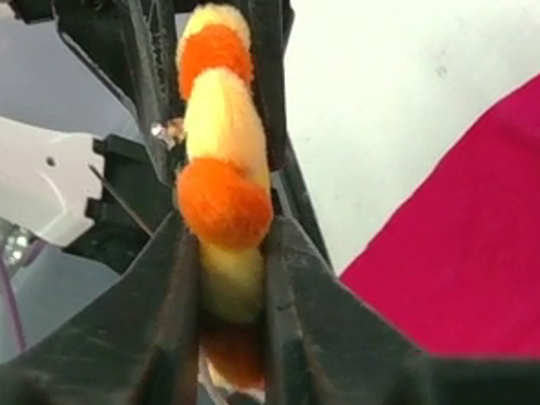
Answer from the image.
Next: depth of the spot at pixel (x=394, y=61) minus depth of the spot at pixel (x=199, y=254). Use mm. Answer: My estimate is 428 mm.
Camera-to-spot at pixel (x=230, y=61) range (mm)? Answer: Roughly 134 mm.
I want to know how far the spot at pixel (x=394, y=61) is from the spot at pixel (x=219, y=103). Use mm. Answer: roughly 444 mm
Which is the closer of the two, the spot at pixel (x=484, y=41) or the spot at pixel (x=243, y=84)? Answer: It's the spot at pixel (x=243, y=84).
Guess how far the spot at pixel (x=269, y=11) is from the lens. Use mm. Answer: The depth is 158 mm.
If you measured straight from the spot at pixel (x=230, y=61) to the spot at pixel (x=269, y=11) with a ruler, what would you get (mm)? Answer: Approximately 29 mm.
